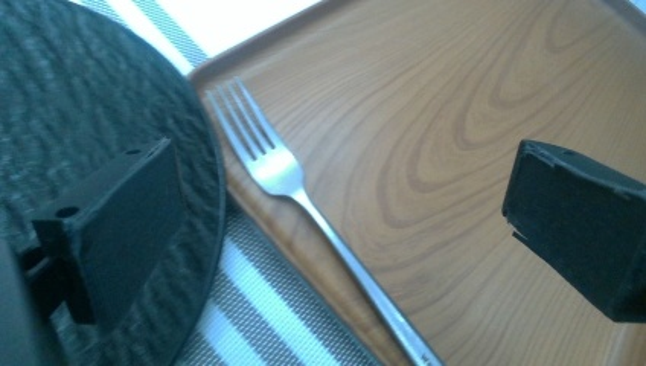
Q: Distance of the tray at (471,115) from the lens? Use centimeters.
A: 21.1
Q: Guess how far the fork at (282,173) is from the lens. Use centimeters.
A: 16.6
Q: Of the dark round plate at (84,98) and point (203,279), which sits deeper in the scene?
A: dark round plate at (84,98)
